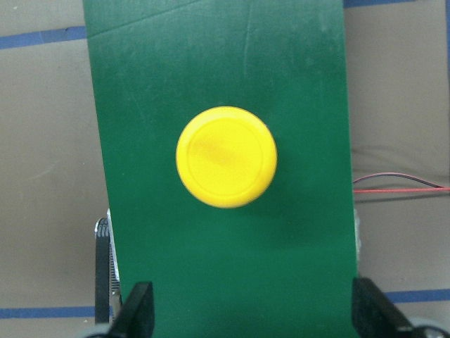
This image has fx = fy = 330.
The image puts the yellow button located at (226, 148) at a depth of 0.151 m.
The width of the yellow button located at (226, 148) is 0.048 m.
